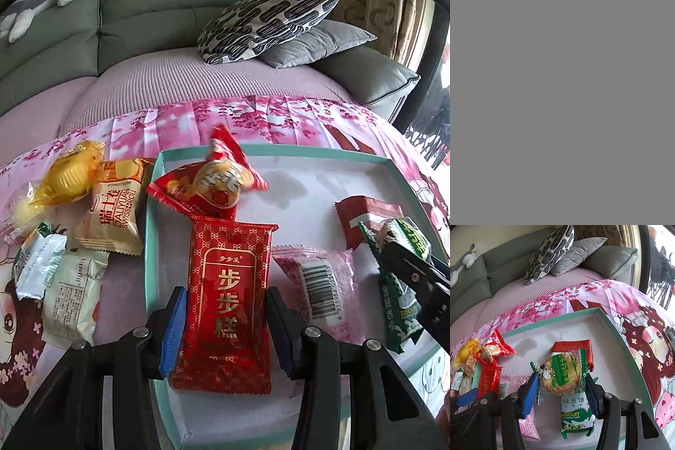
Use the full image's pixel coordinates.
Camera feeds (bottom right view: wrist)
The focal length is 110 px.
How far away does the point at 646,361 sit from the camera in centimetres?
14.2

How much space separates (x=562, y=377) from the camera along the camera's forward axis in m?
0.105

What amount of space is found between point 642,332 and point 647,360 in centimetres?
6.7

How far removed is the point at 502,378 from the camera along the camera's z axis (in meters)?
0.144

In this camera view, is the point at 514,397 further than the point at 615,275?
No

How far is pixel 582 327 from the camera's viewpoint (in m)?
0.223

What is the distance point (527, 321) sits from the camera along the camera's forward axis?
28.2cm

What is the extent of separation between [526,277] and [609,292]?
0.436 m

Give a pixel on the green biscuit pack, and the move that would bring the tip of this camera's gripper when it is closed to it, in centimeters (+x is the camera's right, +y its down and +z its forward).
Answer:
[561,375], offset (0.1, -0.8, -1.9)

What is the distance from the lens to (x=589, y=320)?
0.227 metres

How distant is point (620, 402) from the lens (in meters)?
0.066

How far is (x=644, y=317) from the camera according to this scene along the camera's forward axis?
0.209 meters

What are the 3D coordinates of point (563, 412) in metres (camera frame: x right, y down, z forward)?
(0.002, 0.087, 0.102)

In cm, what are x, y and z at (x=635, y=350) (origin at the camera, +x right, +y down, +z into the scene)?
(13.3, 2.0, 16.1)

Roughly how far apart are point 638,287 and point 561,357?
1.098 meters

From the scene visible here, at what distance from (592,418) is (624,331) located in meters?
0.178

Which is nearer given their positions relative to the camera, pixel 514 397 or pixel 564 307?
pixel 514 397

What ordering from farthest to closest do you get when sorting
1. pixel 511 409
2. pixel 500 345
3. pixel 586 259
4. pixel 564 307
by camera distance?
pixel 586 259
pixel 564 307
pixel 500 345
pixel 511 409
